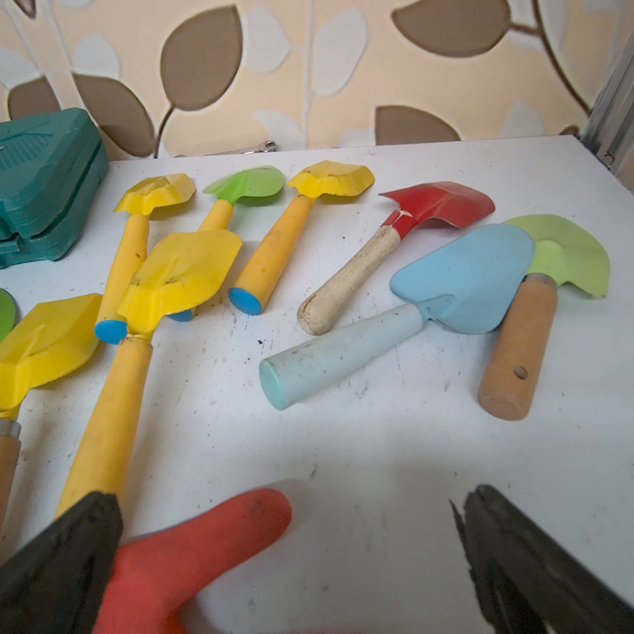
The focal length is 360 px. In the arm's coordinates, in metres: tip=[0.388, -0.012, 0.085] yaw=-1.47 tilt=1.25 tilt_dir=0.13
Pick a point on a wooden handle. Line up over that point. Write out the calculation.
Wooden handle: at (504, 390)
Going straight down, the gripper lands at: (299, 574)
Offset right in the image ≈ 0.101 m
Offset up in the image ≈ 0.064 m
Image right, in the arm's axes = (cos(yaw), sin(yaw)) = (cos(-1.47), sin(-1.47)) = (0.101, -0.995)
Image up, in the arm's axes = (-sin(yaw), cos(yaw)) = (0.995, 0.101)
Move = offset right × image right + offset up × image up = 0.101 × (0.101, -0.995) + 0.064 × (0.995, 0.101) = (0.074, -0.094) m
Goal = tip + move = (0.388, -0.012) + (0.074, -0.094) = (0.462, -0.106) m
Distance to move = √(0.074² + (-0.094)²) = 0.120 m
Lined up before moving (within 0.02 m)? 0.120 ≥ 0.02, so no
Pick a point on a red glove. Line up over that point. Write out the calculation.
Red glove: at (163, 569)
Going straight down, the gripper lands at: (299, 574)
Offset right in the image ≈ -0.054 m
Offset up in the image ≈ 0.000 m
Image right, in the arm's axes = (cos(yaw), sin(yaw)) = (cos(-1.47), sin(-1.47)) = (0.101, -0.995)
Image up, in the arm's axes = (-sin(yaw), cos(yaw)) = (0.995, 0.101)
Move = offset right × image right + offset up × image up = -0.054 × (0.101, -0.995) + 0.000 × (0.995, 0.101) = (-0.005, 0.054) m
Goal = tip + move = (0.388, -0.012) + (-0.005, 0.054) = (0.383, 0.042) m
Distance to move = √((-0.005)² + 0.054²) = 0.054 m
Lined up before moving (within 0.02 m)? 0.054 ≥ 0.02, so no
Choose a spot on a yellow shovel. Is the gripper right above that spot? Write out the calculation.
Yellow shovel: at (339, 179)
Going straight down, the gripper lands at: (299, 574)
Offset right in the image ≈ 0.041 m
Offset up in the image ≈ 0.250 m
Image right, in the arm's axes = (cos(yaw), sin(yaw)) = (cos(-1.47), sin(-1.47)) = (0.101, -0.995)
Image up, in the arm's axes = (-sin(yaw), cos(yaw)) = (0.995, 0.101)
Move = offset right × image right + offset up × image up = 0.041 × (0.101, -0.995) + 0.250 × (0.995, 0.101) = (0.253, -0.016) m
Goal = tip + move = (0.388, -0.012) + (0.253, -0.016) = (0.641, -0.028) m
Distance to move = √(0.253² + (-0.016)²) = 0.254 m
Lined up (within 0.02 m)? 0.254 ≥ 0.02, so no
